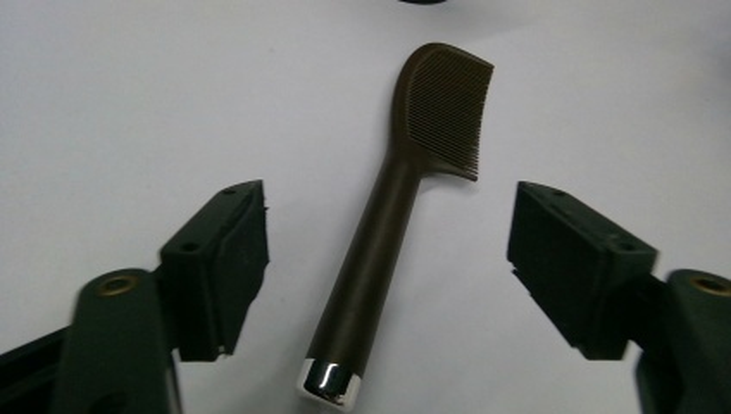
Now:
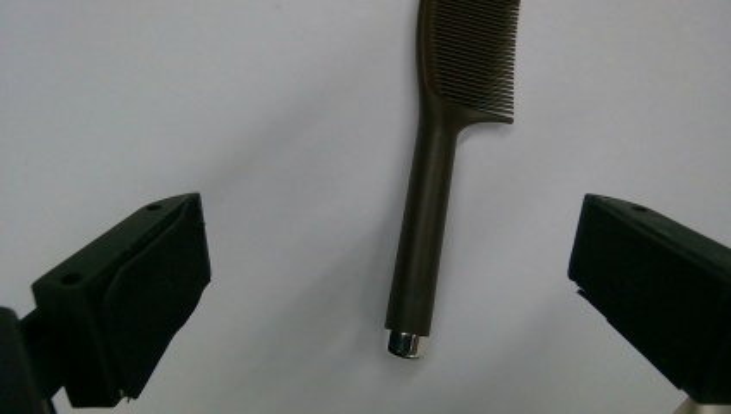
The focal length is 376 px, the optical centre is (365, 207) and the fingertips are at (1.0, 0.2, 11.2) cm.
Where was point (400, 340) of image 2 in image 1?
[324, 374]
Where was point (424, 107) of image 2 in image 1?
[393, 145]
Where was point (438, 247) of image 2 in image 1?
[389, 272]
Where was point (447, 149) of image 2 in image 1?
[410, 178]
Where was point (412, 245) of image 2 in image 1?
[360, 261]
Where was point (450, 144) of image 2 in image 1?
[414, 177]
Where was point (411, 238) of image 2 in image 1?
[359, 254]
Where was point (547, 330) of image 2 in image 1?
out of view
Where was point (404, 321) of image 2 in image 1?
[333, 349]
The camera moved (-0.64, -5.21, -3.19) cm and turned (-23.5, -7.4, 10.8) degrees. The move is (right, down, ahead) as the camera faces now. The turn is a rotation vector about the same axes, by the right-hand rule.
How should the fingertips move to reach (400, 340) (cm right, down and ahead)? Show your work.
In image 1: (324, 374)
Lens distortion: small
Corrected for the turn = (324, 374) rotated by (23.5, 7.4, -10.8) degrees = (390, 210)
Disparity in y = 210 - 340 = -130 px
Pixels from centre = 210 - 207 = 3 px
Depth = (focal length × move down - pixels from centre × move ahead) / disparity = (376 × (-5.21) - 3 × (-3.19)) / (-130) = (-1958.96 - (-9.57)) / (-130) = -1949.39 / (-130) = 15.0 cm
Right of the camera = (x - centre x) × depth / focal length = (400 - 365) × 15.0 / 376 = 1.4 cm
Down from the camera = (y - centre y) × depth / focal length = (340 - 207) × 15.0 / 376 = 5.3 cm
From the fingertips = (right, down, depth) - fingertips = (1.4, 5.3, 15.0) - (1.0, 0.2, 11.2) = (0.4, 5.1, 3.8) cm
Between the fingers? no
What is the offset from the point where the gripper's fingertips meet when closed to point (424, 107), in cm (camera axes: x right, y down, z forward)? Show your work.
In image 1: (393, 145)
Lens distortion: small
Corrected for the turn = (393, 145) rotated by (23.5, 7.4, -10.8) degrees = (421, -49)
Disparity in y = -49 - 107 = -156 px
Pixels from centre = -49 - 207 = -256 px
Depth = (focal length × move down - pixels from centre × move ahead) / disparity = (376 × (-5.21) - (-256) × (-3.19)) / (-156) = (-1958.96 - 816.64) / (-156) = -2775.6 / (-156) = 17.8 cm
Right of the camera = (x - centre x) × depth / focal length = (424 - 365) × 17.8 / 376 = 2.8 cm
Down from the camera = (y - centre y) × depth / focal length = (107 - 207) × 17.8 / 376 = -4.7 cm
From the fingertips = (right, down, depth) - fingertips = (2.8, -4.7, 17.8) - (1.0, 0.2, 11.2) = (1.8, -4.9, 6.6) cm
Between the fingers? no
